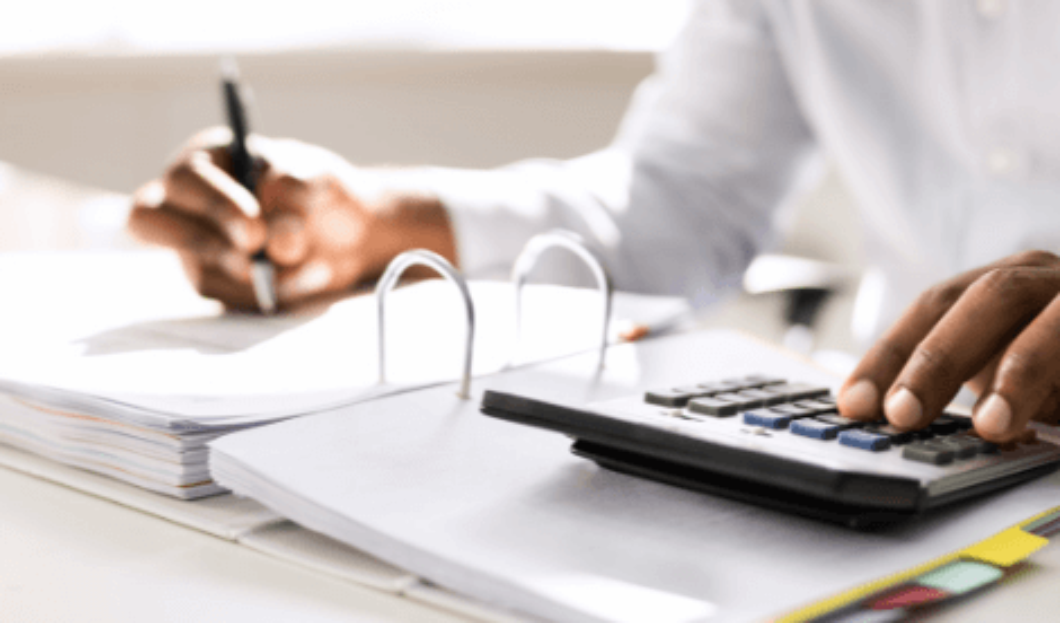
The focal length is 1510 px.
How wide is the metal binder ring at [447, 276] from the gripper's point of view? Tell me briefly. Around 33 mm across.
